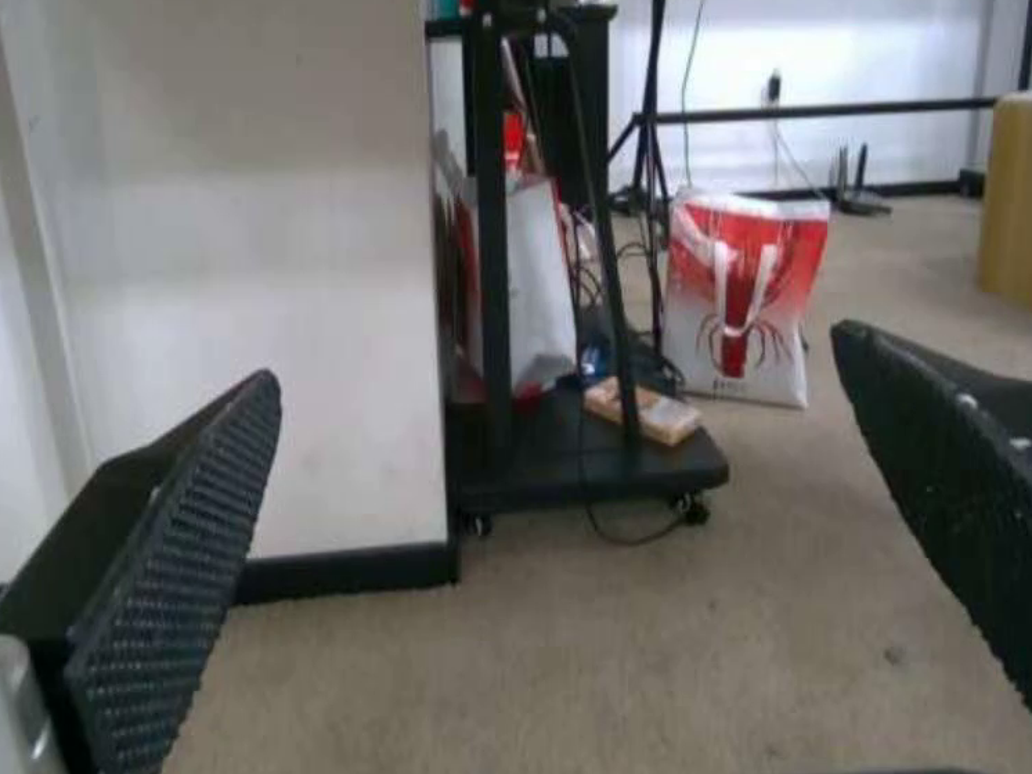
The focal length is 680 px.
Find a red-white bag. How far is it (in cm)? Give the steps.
Position in the image: (746, 256)
Edges: (667, 287), (806, 303)
Size in the image = √((806 - 667)² + (303 - 287)²) = 140 px
Real size ≈ 25.7 cm
Depth = focal length × real size / size in the image = 680 × 25.7 / 140 = 124.8 cm
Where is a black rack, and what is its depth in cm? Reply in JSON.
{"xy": [529, 453], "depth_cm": 104.6}
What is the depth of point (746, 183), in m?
3.02
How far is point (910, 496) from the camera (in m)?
0.10
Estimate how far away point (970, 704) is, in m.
0.72
